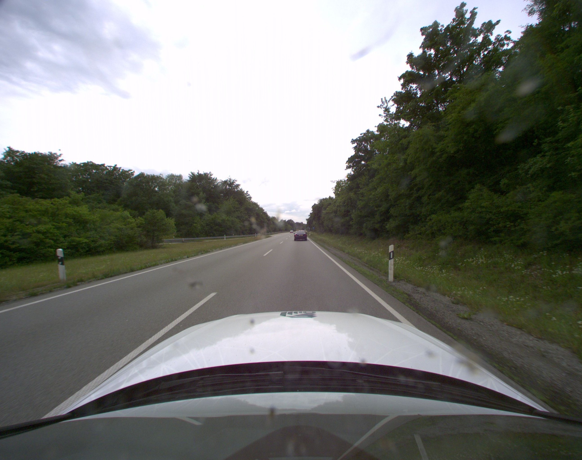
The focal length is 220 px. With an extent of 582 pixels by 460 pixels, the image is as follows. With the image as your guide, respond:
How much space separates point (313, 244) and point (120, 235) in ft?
64.1

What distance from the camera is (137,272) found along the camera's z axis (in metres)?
8.34

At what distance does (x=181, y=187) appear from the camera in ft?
212

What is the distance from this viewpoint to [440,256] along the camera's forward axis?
330 inches

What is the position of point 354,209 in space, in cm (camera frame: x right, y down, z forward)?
(677, -211, 2473)

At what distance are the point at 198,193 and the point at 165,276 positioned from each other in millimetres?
65626

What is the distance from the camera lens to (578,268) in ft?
16.7

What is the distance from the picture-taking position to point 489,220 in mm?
8194

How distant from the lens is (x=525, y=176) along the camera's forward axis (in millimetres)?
7548

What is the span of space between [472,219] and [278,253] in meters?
10.3

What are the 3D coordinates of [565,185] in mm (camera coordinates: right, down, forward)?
(7822, -1228, 6294)

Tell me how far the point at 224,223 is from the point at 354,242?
42880mm

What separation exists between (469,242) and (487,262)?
2.39 m

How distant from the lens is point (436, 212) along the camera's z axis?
11.3 meters

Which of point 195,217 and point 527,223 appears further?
point 195,217

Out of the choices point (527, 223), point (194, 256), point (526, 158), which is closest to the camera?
point (527, 223)

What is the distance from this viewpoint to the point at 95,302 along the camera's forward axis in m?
4.81

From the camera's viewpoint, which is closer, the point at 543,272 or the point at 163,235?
the point at 543,272

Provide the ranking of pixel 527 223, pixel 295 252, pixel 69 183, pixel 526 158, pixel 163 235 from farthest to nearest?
pixel 69 183, pixel 163 235, pixel 295 252, pixel 526 158, pixel 527 223

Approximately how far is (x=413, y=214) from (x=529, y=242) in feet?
21.6

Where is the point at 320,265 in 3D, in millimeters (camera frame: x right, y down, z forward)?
(1076, 1544, 9245)

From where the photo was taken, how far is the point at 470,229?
28.5 feet

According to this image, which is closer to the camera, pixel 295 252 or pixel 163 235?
pixel 295 252
